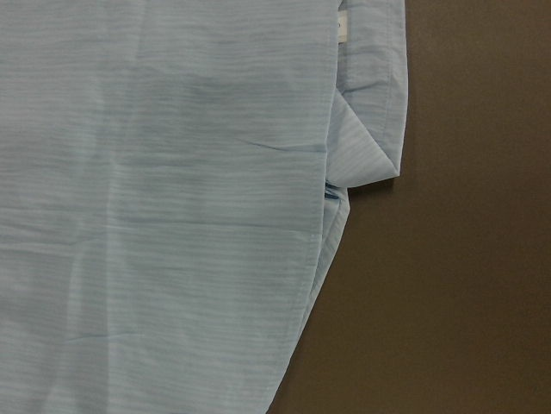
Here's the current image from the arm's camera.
point (52, 90) depth from viewpoint: 12.3 inches
measured depth of point (392, 287): 10.2 inches
point (127, 390) depth from viewpoint: 10.5 inches
Euclidean point (52, 90)–point (33, 235): 4.5 inches
camera range to point (510, 124): 10.3 inches
